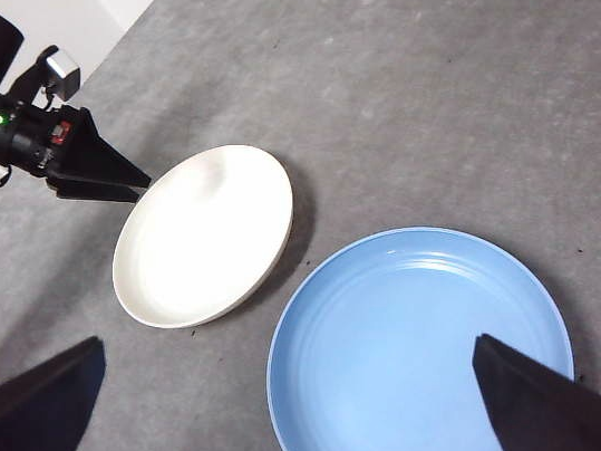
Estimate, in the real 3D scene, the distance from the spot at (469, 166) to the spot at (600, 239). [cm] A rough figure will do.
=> A string stretched from the spot at (469, 166) to the spot at (600, 239) would measure 11 centimeters.
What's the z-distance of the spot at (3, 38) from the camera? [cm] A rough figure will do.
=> Seen from the camera, the spot at (3, 38) lies at a depth of 40 centimeters.
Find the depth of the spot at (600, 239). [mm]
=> From the lens, the spot at (600, 239) is about 345 millimeters away.
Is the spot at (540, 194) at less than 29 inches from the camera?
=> Yes
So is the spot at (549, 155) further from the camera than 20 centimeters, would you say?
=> Yes
